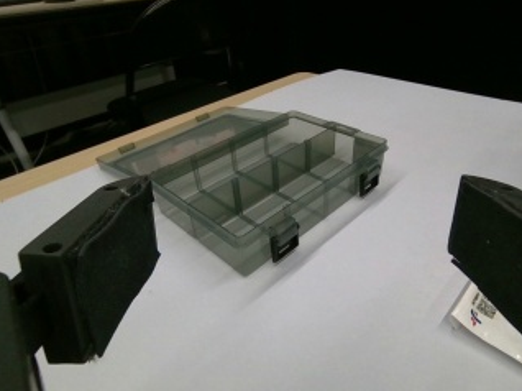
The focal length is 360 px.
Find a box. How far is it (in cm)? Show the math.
Pixel: (255, 171)
Edge pixels: (167, 217), (377, 136)
Span in pixels = sqrt((377 - 167)**2 + (217 - 136)**2) = 225 px
True span ~ 21.9 cm
Depth = focal length * true span / span in pixels = 360 * 21.9 / 225 = 35.0 cm
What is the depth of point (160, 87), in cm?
134.3
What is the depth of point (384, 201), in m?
0.340
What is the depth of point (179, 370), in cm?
21.0
